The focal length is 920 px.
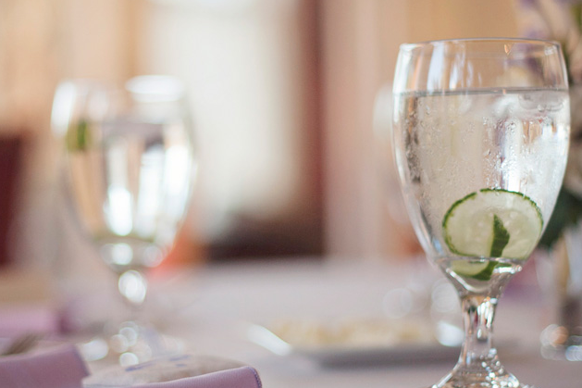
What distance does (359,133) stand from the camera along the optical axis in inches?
215

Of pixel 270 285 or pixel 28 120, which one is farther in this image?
pixel 28 120

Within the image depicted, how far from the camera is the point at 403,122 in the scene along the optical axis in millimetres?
557

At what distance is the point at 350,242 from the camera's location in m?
5.50

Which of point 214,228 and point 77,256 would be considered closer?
point 77,256

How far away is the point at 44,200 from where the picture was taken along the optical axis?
165 inches

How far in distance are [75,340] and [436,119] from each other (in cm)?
48

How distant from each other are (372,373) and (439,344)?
2.8 inches

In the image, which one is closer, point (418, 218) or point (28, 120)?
point (418, 218)

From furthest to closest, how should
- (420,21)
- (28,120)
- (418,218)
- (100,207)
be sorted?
(420,21), (28,120), (100,207), (418,218)

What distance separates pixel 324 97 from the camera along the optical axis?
5919 mm

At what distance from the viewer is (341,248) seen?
5572 mm

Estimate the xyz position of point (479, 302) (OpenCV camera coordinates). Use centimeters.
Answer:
(11, 7, 56)

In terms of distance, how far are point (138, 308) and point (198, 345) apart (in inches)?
2.6

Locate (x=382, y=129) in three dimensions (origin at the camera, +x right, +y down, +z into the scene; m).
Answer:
(0.13, -0.09, 1.34)

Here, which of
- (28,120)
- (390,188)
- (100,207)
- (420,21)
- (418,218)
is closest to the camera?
(418,218)

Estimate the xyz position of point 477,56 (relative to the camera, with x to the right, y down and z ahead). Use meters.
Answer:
(0.11, -0.08, 0.53)

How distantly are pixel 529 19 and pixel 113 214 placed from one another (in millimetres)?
469

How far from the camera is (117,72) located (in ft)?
14.3

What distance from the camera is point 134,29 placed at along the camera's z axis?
4499mm

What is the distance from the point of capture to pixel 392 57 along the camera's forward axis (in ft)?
17.5

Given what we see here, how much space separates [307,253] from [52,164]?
231 centimetres

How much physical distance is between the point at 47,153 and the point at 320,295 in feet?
10.4
